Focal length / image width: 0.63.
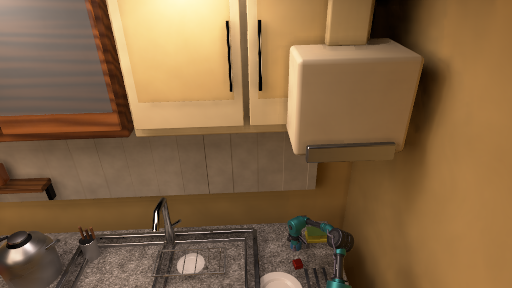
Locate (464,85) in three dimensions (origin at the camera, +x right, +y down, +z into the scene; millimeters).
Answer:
(760, -213, 1193)

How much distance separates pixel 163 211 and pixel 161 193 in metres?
0.490

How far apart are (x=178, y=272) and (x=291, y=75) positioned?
1.273 metres

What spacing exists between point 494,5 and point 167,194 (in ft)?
6.966

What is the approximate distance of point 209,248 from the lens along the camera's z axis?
6.462 feet

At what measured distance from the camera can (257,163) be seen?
7.571ft

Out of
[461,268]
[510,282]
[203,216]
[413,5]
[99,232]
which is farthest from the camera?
[203,216]

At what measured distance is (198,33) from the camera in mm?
1362

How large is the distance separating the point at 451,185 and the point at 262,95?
86.5 centimetres

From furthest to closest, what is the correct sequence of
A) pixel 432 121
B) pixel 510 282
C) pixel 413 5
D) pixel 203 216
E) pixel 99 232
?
1. pixel 203 216
2. pixel 99 232
3. pixel 413 5
4. pixel 432 121
5. pixel 510 282

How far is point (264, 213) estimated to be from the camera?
269.6 cm

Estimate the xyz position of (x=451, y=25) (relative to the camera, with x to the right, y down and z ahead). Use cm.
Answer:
(74.9, -45.4, 125.4)

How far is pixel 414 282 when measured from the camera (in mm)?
1612

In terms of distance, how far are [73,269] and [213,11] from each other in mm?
1643

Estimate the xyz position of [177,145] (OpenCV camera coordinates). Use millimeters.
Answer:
(-530, 10, 2207)

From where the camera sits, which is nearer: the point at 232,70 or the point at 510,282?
the point at 510,282

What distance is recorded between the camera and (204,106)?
152.8 cm

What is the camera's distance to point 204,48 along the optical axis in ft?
4.571

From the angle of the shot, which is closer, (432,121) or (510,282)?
(510,282)

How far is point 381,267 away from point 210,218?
52.87 inches

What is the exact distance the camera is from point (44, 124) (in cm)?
153.3

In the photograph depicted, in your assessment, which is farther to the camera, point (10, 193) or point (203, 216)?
point (203, 216)

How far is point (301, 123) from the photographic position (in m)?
1.328
